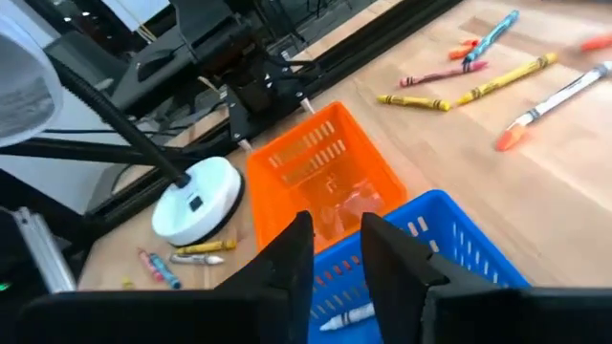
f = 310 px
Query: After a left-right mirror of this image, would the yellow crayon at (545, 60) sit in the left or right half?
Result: left
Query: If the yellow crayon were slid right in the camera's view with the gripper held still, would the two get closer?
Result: no
